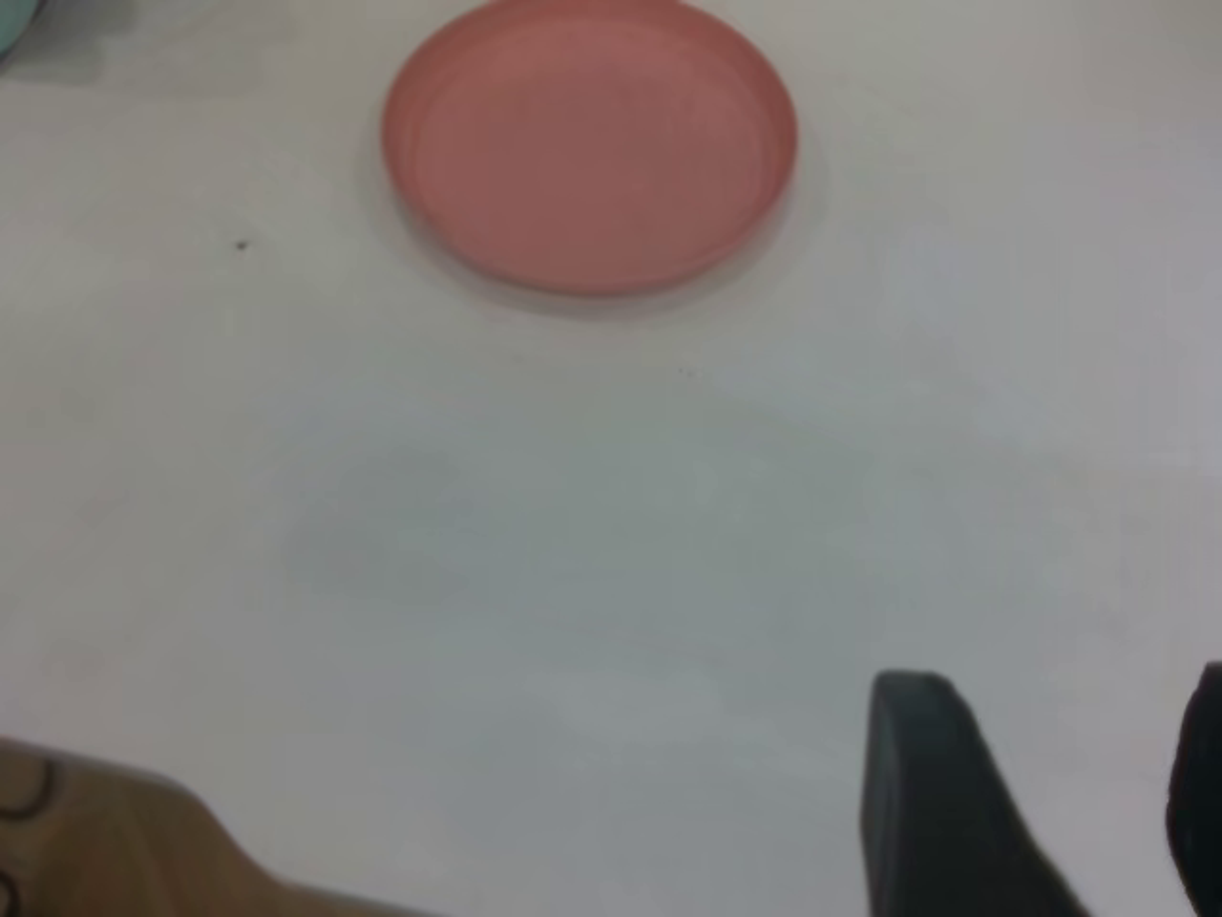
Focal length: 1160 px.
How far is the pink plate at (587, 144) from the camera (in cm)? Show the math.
Actual size ~ 20.3 cm
Opposite edges: (384, 147), (795, 147)
Size in pixels = 795 - 384 = 411 px
Depth = focal length * actual size / size in pixels = 1160 * 20.3 / 411 = 57.3 cm
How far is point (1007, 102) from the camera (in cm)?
61.2
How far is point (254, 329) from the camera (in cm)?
53.2
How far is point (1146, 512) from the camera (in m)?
0.49
